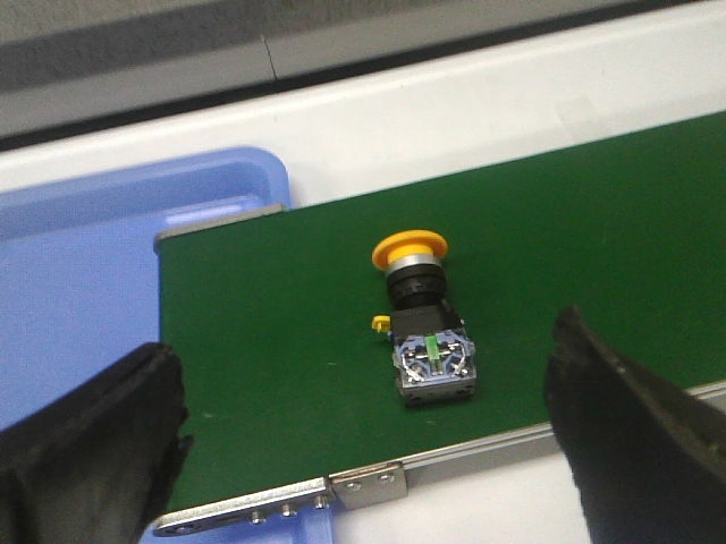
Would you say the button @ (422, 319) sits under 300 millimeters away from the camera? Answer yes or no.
yes

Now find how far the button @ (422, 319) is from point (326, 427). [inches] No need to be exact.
~3 inches

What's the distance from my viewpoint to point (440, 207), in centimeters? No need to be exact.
Depth: 32 centimeters.

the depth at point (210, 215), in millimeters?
Somewhere near 414 millimeters.

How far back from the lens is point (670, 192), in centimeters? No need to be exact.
31 centimeters or so.

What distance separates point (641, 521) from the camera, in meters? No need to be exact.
I'd say 0.08 meters.

